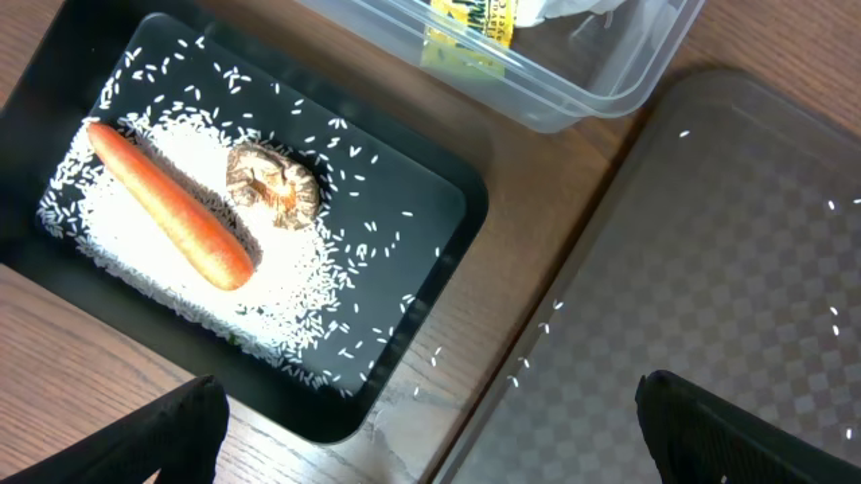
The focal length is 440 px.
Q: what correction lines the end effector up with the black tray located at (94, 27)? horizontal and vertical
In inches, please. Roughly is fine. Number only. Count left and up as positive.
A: [8, 3]
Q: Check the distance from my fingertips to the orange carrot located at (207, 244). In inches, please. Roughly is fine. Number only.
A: 9
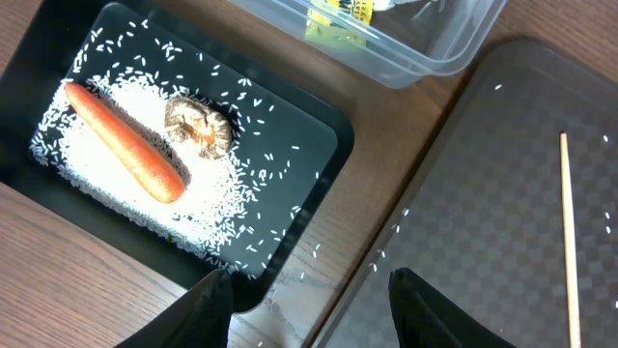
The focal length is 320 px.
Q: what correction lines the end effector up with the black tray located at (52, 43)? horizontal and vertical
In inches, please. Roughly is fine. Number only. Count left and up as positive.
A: [9, 2]
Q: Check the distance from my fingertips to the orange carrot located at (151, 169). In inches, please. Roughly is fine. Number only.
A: 8
